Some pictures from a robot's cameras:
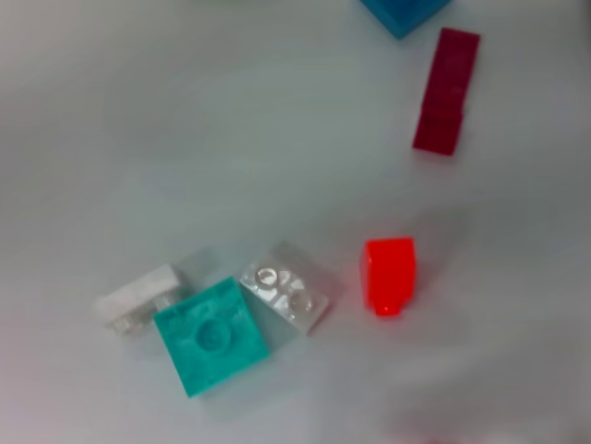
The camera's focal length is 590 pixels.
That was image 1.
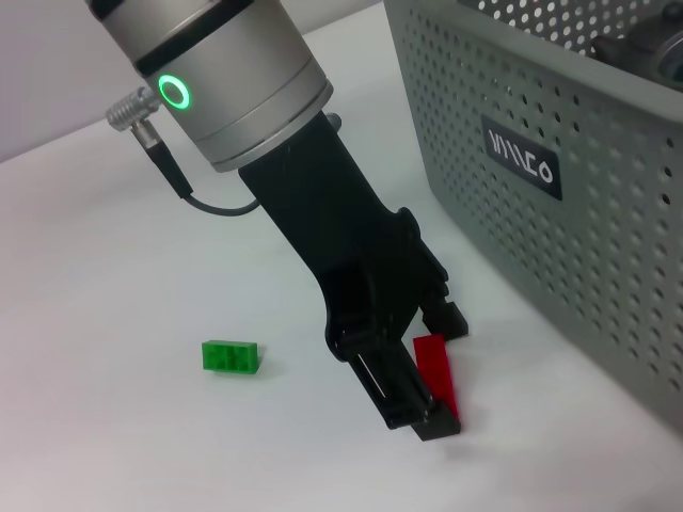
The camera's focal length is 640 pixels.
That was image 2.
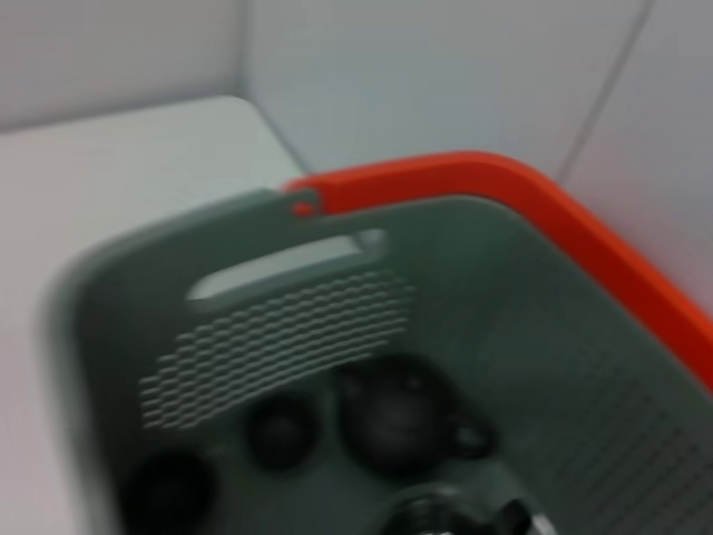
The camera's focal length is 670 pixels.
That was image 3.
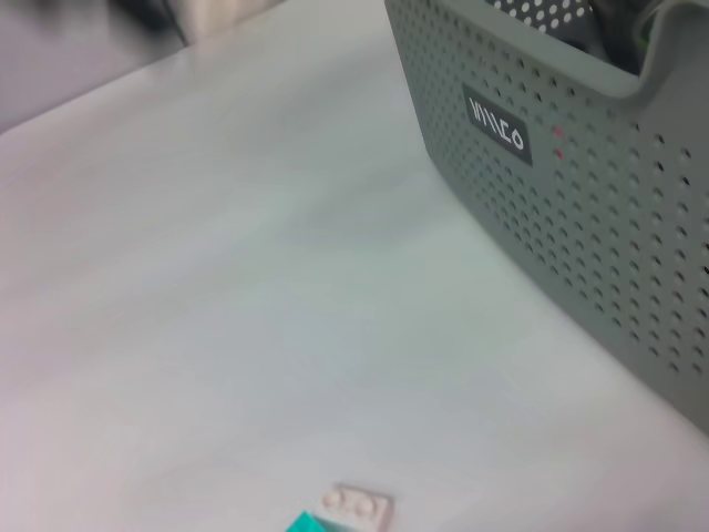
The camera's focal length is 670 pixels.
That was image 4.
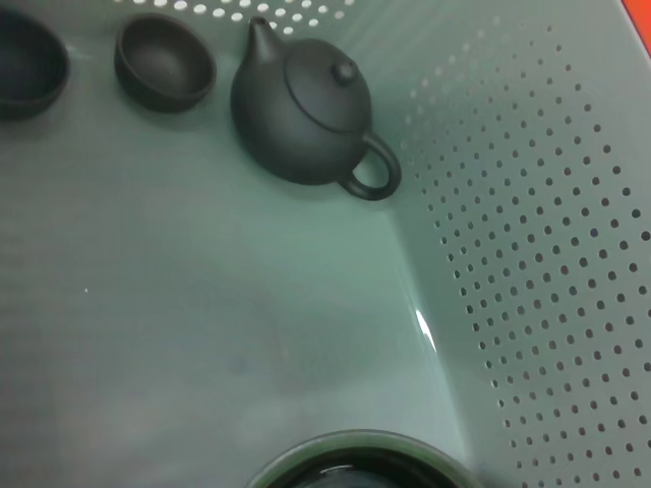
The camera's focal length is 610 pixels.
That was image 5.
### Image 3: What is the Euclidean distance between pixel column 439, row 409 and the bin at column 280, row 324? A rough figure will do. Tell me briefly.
Approximately 123 mm.

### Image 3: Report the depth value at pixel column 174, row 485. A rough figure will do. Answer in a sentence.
Pixel column 174, row 485 sits about 421 mm away.

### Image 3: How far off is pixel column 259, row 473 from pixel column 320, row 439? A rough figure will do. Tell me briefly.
Best guess: 46 mm.

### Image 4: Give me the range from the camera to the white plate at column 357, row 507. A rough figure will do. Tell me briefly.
295 mm, roughly.

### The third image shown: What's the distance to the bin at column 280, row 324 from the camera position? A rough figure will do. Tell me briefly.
Roughly 416 mm.

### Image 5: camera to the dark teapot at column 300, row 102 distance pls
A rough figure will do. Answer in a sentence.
I'd estimate 302 mm.

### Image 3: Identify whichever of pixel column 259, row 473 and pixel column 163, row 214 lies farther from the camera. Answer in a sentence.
The more distant is pixel column 163, row 214.

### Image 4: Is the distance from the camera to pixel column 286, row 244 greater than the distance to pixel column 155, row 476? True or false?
true

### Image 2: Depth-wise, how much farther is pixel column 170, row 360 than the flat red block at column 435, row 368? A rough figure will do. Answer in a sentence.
Pixel column 170, row 360 is farther by 73 mm.

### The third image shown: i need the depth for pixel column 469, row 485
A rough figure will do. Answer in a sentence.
I'd estimate 453 mm.

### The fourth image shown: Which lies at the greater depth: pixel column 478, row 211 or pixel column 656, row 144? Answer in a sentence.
Pixel column 478, row 211 is farther.

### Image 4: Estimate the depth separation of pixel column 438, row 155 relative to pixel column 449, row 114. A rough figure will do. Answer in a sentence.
It's 71 mm farther away.

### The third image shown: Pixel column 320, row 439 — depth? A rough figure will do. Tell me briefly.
Roughly 457 mm.

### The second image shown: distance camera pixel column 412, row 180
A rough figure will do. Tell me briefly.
465 mm.

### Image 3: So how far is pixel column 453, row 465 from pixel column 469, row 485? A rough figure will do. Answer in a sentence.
They're about 16 mm apart.

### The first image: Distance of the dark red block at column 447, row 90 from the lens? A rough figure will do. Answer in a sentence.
It's about 233 mm away.

